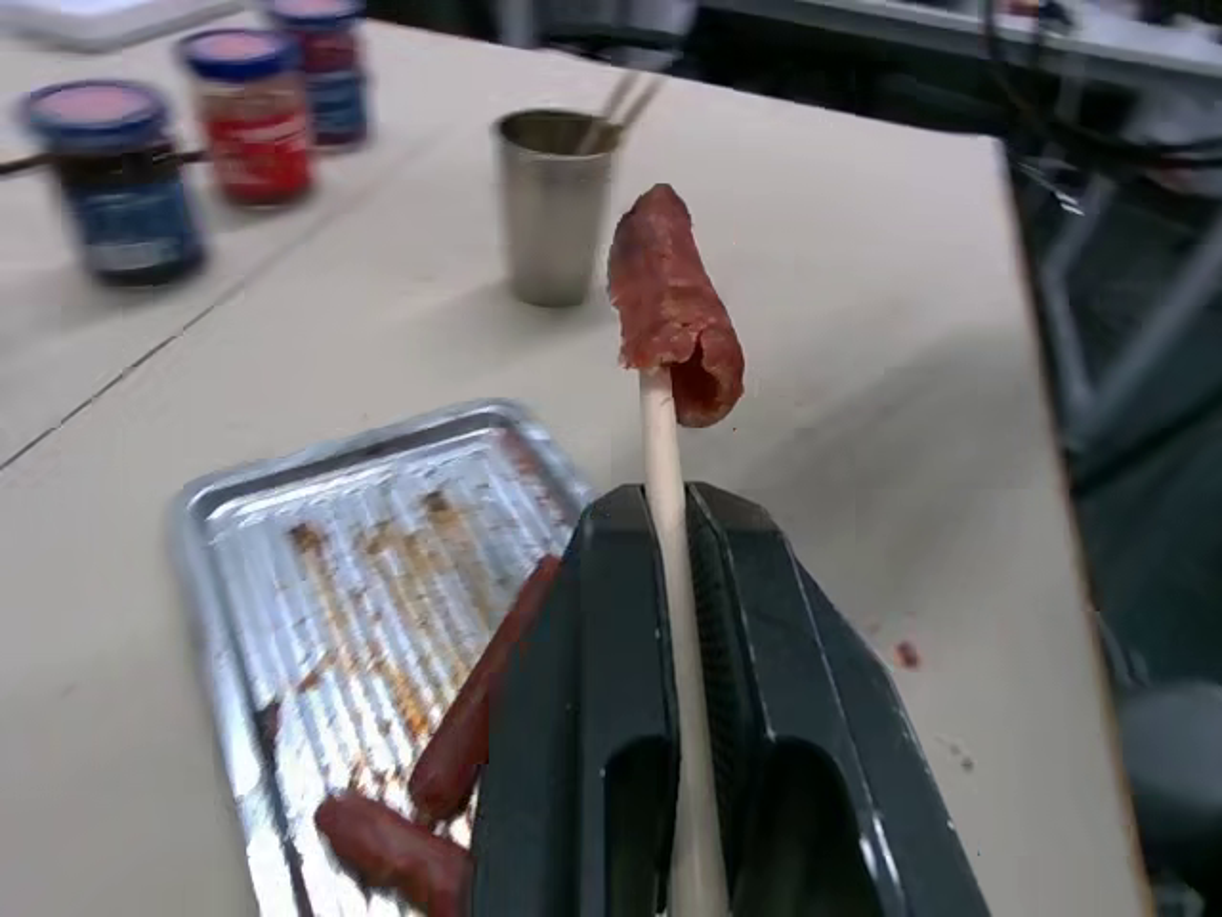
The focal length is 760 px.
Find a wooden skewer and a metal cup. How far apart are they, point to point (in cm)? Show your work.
Wooden skewer: pixel (697, 868), depth ≈ 6.5 cm
Metal cup: pixel (554, 190), depth ≈ 35.8 cm
Gap in the image plane ≈ 16.8 cm
Depth gap = 35.8 - 6.5 = 29.3 cm
Distance = √(gap in the image plane² + depth gap²) = √(16.8² + 29.3²) = 33.8 cm
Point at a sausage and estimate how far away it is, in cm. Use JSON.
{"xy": [455, 753], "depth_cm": 20.1}
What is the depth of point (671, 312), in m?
0.119
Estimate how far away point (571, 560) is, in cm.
7.7
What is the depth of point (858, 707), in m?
0.062
